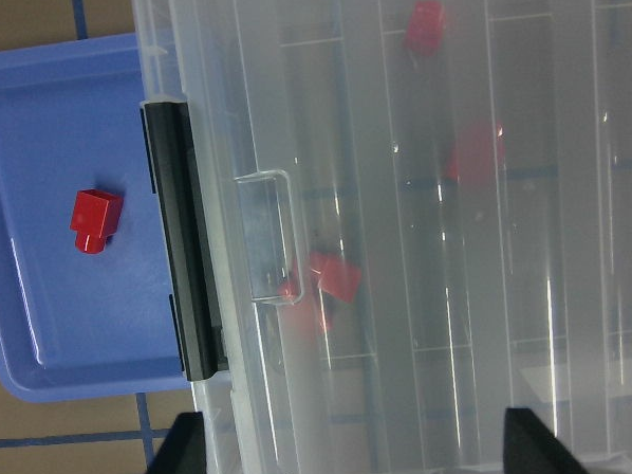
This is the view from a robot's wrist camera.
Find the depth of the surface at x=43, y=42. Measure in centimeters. Close to 45.0 centimeters.
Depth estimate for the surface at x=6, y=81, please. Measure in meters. Around 0.444 meters.
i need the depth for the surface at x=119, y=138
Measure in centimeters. 45.9 centimeters or so.
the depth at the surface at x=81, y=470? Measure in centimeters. Roughly 51.5 centimeters.
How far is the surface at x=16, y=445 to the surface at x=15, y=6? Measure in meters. It's about 0.439 meters.
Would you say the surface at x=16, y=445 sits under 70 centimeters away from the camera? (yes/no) Yes.
